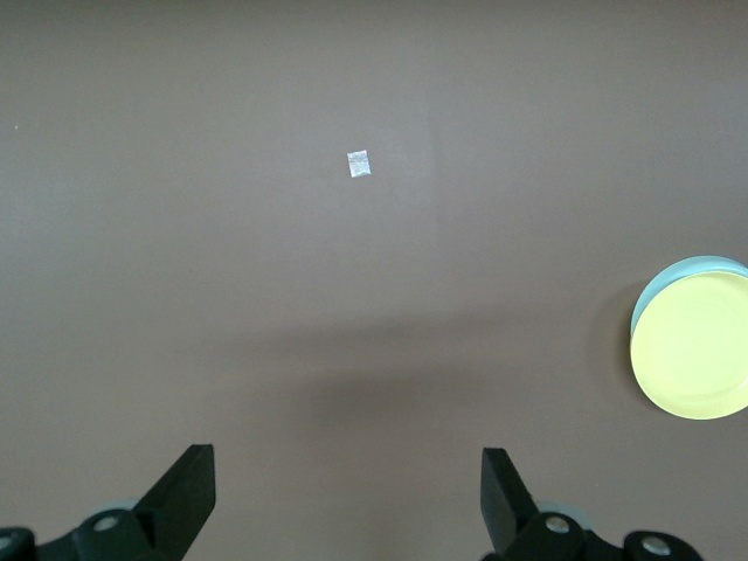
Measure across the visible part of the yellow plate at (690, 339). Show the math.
Actual size ~ 18.3 cm
Edges: (689, 276), (689, 417)
Size in the image = 417 - 276 = 141 px
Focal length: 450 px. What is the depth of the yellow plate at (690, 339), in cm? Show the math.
Distance from the camera = focal length * actual size / size in the image = 450 * 18.3 / 141 = 58.4 cm
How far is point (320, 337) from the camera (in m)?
0.583
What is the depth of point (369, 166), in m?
0.554
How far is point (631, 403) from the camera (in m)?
0.591
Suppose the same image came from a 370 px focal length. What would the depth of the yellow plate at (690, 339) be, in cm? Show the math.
Distance from the camera = focal length * actual size / size in the image = 370 * 18.3 / 141 = 48.0 cm
